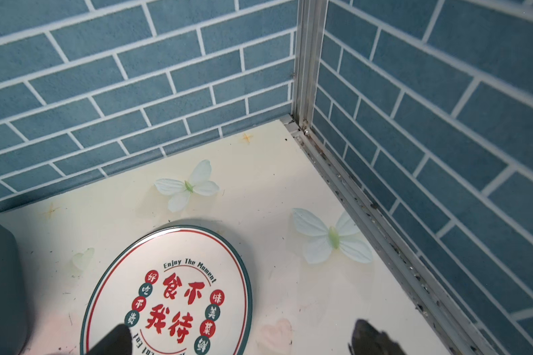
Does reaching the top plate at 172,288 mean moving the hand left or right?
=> Left
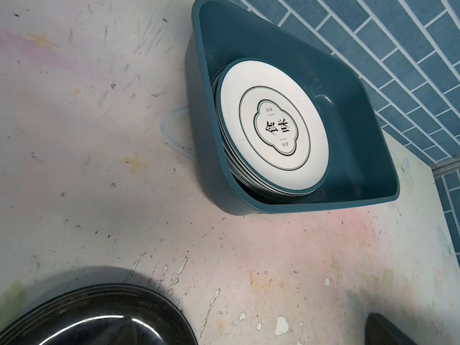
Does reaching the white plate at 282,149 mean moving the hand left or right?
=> Right
